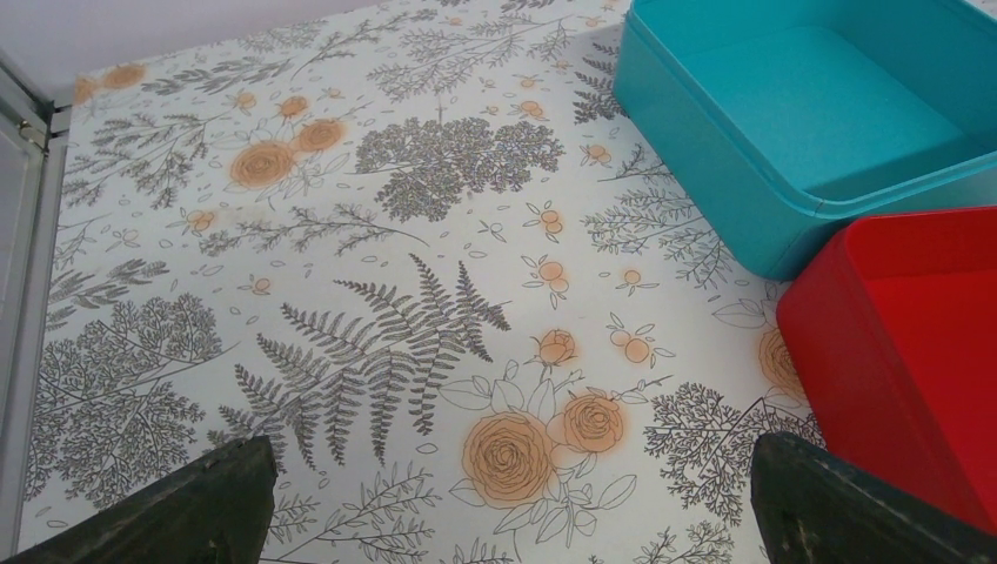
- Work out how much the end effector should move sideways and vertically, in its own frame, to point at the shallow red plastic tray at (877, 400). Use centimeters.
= right 13.8; down 4.9
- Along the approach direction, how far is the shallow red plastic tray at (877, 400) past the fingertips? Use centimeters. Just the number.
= 8.2
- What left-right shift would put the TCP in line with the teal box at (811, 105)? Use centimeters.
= right 20.0
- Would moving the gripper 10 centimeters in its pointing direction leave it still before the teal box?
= Yes.
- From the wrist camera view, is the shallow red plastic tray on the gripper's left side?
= No.
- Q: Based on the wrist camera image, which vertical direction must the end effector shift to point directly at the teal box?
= up
